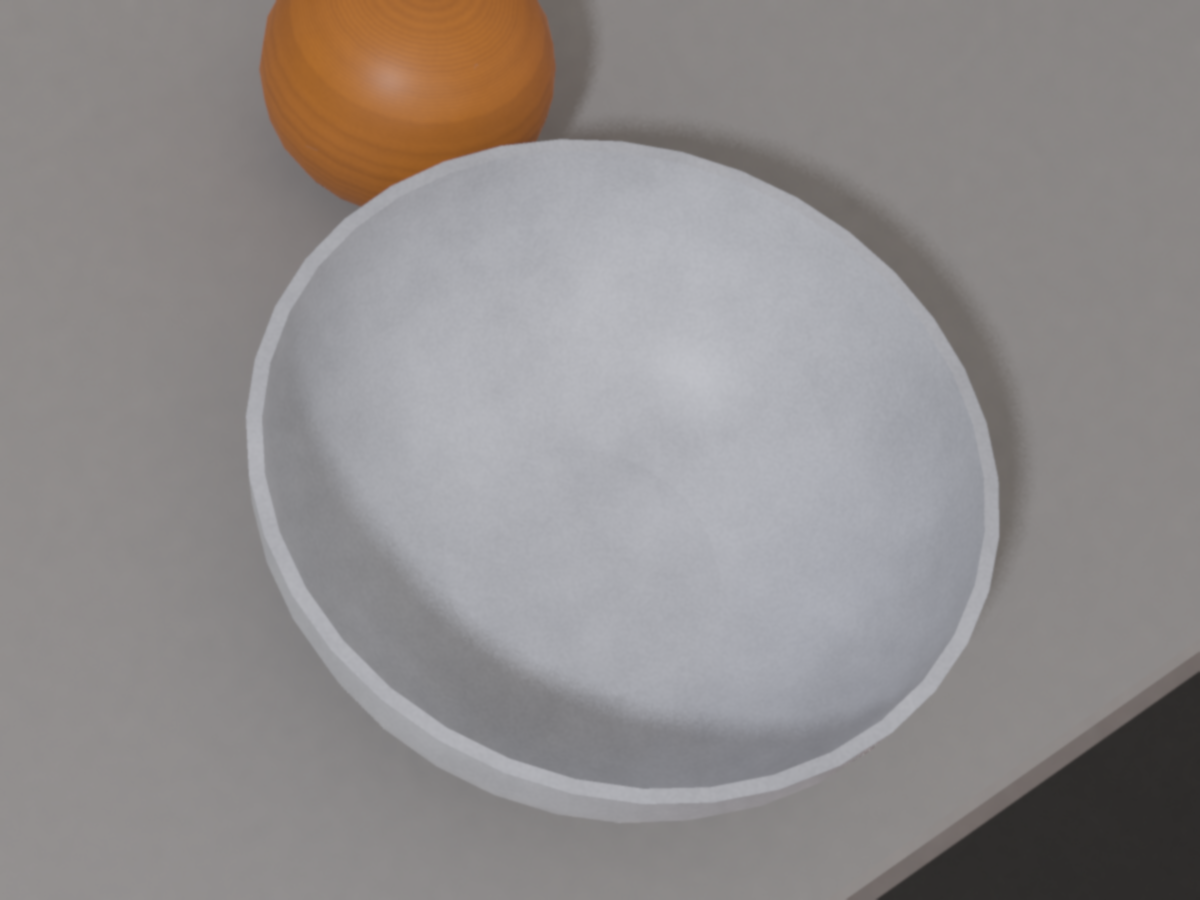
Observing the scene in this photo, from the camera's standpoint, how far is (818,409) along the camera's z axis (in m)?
0.583

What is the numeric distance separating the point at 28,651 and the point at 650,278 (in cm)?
15.5

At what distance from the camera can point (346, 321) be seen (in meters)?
0.557

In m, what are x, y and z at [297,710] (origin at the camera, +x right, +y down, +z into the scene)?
(-0.061, 0.053, 0.546)

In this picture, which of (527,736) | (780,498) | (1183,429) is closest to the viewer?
(527,736)

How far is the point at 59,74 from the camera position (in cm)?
61.6

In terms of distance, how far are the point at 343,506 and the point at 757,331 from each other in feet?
0.328

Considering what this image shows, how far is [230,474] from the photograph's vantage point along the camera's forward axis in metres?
0.571

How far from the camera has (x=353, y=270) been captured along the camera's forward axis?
553 millimetres

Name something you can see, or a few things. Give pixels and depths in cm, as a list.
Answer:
- bowl (619, 480): 58.5 cm

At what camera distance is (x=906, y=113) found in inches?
25.99

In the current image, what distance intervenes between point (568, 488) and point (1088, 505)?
122 mm

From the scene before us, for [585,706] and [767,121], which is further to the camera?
[767,121]

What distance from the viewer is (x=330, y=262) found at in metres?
0.541

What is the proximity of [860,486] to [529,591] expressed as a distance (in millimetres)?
75

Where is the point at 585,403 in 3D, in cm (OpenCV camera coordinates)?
(-0.3, -1.0, 59.1)

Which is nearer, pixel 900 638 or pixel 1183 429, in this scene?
pixel 900 638

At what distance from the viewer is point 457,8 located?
1.875 ft
